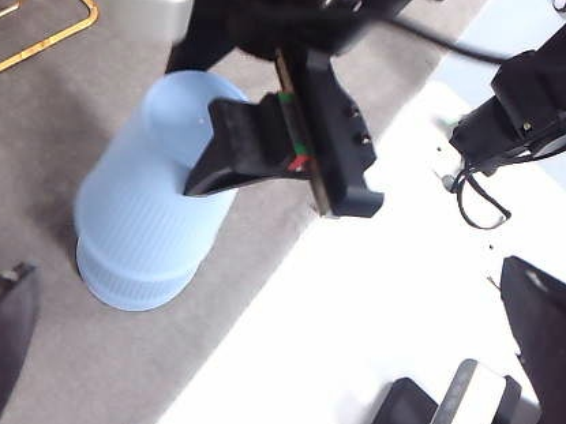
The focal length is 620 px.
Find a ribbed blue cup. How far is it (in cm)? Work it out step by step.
Location: (145, 233)
Opposite edges: (104, 152), (218, 224)
Size in the image = √((218 - 104)² + (224 - 152)²) = 135 px
Real size ≈ 7.5 cm
Distance from the camera = focal length × real size / size in the image = 620 × 7.5 / 135 = 34.4 cm
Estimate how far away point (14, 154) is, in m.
0.45
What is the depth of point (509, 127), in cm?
56.7
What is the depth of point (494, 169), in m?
0.62
